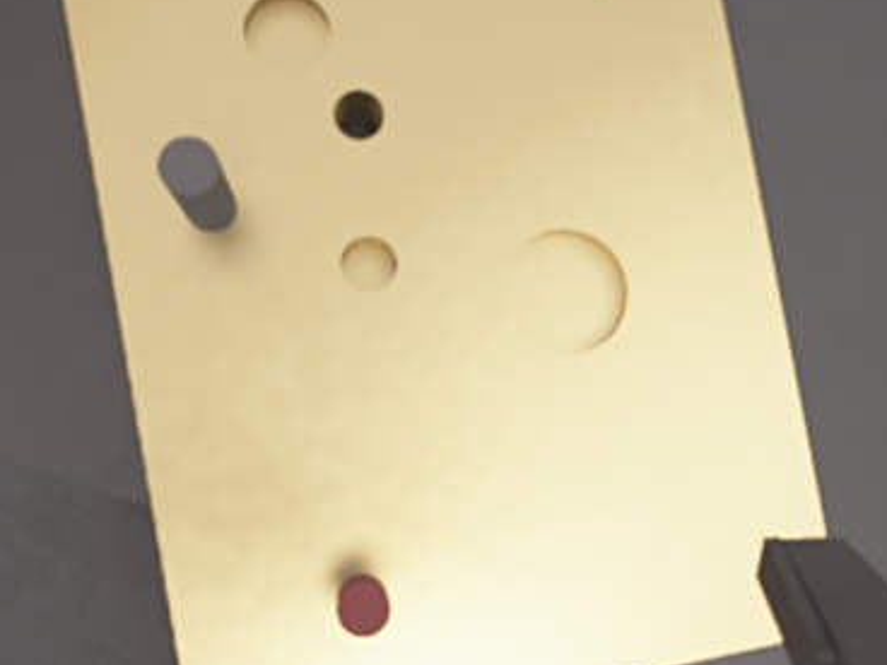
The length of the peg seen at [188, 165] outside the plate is 4 centimetres.
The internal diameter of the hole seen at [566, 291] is 3 centimetres.
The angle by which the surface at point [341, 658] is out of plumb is 90°.
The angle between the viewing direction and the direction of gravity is 9°.
